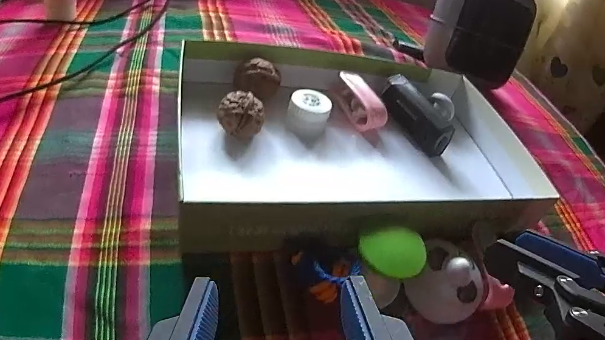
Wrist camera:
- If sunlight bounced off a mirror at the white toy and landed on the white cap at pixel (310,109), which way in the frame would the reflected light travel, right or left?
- left
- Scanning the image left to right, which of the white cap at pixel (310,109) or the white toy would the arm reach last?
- the white toy
